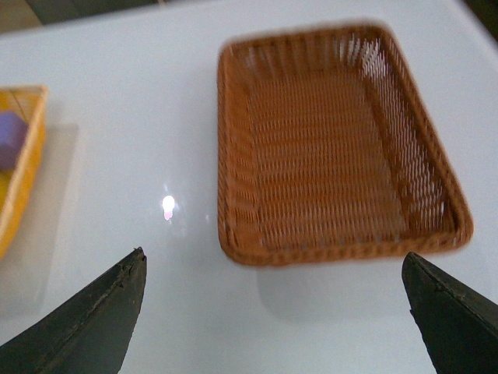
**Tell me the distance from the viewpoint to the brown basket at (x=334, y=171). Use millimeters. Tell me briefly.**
The estimated depth of the brown basket at (x=334, y=171) from the camera is 397 millimeters.

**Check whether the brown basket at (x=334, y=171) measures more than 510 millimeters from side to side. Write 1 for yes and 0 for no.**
0

